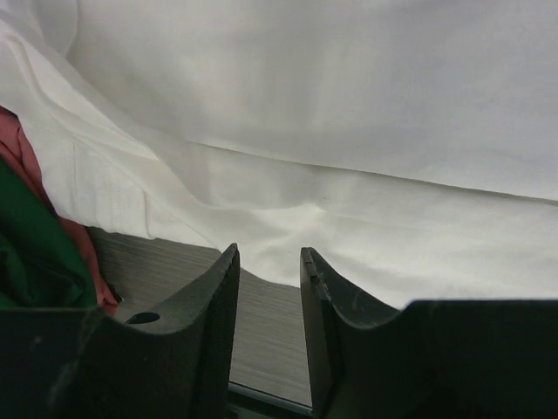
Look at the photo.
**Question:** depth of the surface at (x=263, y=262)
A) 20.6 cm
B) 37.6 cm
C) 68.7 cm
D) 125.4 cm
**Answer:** A

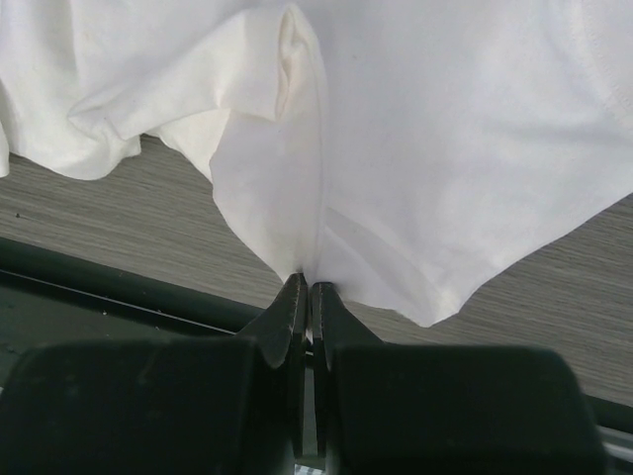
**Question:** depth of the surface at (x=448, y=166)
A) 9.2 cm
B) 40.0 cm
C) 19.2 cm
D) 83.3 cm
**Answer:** C

